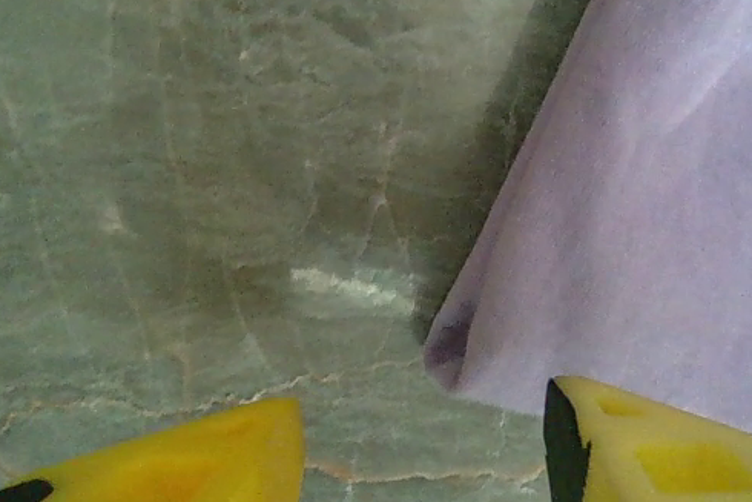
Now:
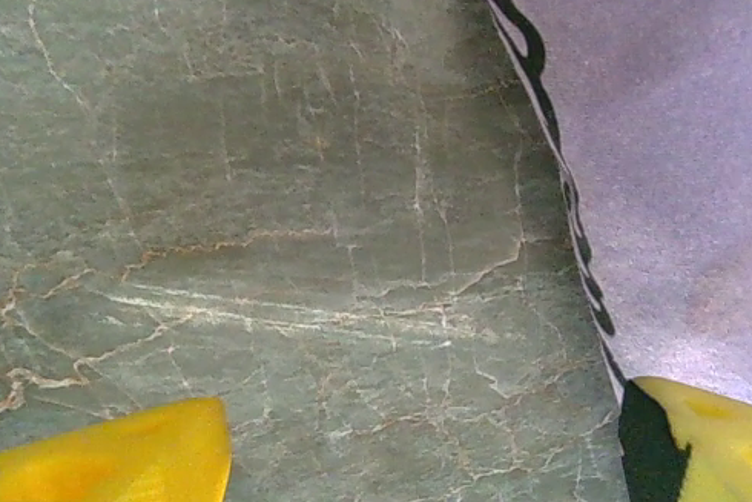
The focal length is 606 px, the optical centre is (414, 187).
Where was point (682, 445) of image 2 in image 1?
on the gripper
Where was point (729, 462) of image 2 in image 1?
on the gripper
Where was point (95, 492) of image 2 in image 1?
on the gripper
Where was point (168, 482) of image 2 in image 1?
on the gripper
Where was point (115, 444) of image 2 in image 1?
on the gripper
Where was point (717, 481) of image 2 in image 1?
on the gripper
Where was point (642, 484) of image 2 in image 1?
on the gripper
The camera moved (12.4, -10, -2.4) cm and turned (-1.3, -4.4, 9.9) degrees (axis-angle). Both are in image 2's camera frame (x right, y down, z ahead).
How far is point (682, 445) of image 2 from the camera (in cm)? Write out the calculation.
Match in image 1: it moves with the camera, so can't triangulate
Depth by eye ~ 7.2 cm
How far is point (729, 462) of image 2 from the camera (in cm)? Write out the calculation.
Match in image 1: it moves with the camera, so can't triangulate
Depth by eye ~ 6.6 cm
